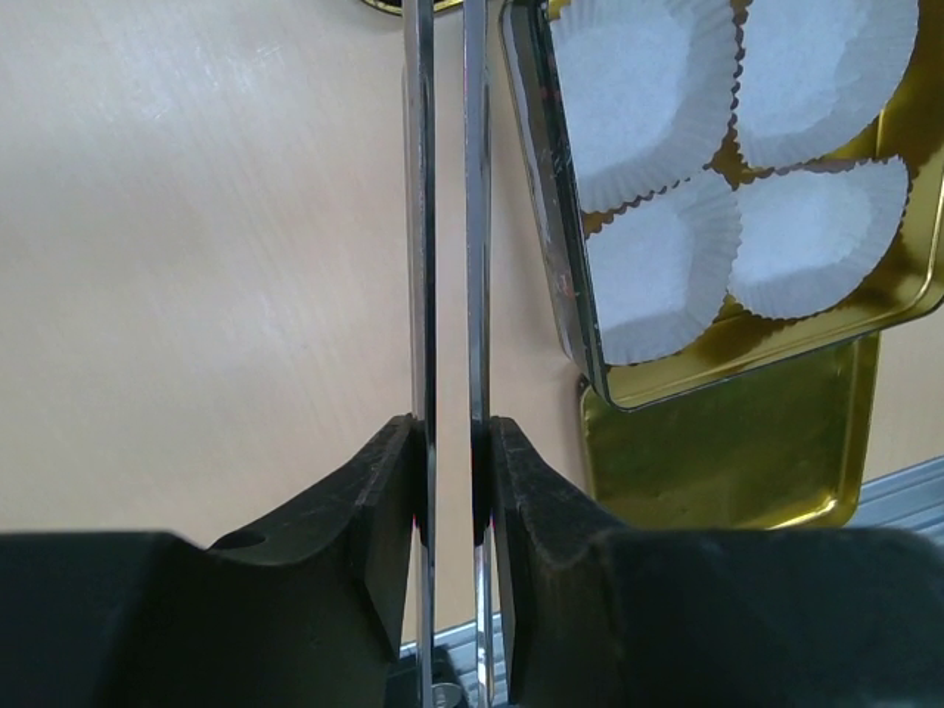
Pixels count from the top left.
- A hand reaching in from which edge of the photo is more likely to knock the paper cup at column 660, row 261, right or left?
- Right
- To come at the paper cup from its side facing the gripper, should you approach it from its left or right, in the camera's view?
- Left
